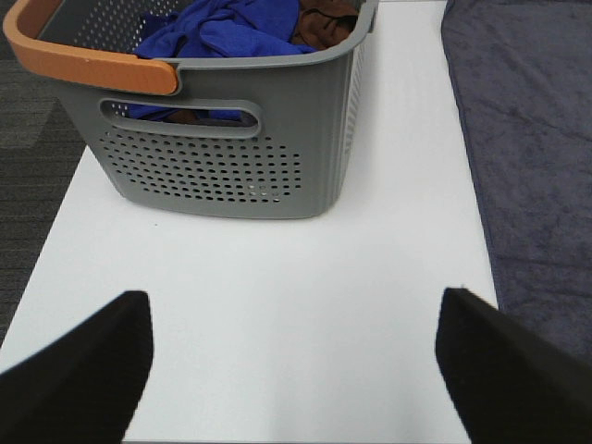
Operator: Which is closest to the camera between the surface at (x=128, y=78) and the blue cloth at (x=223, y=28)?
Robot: the surface at (x=128, y=78)
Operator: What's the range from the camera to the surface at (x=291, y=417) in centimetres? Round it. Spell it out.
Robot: thirty-four centimetres
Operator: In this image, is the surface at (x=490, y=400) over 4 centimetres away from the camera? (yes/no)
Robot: yes
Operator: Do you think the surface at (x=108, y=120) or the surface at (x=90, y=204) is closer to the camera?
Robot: the surface at (x=108, y=120)
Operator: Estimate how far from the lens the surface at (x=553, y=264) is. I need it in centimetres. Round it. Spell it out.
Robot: forty centimetres
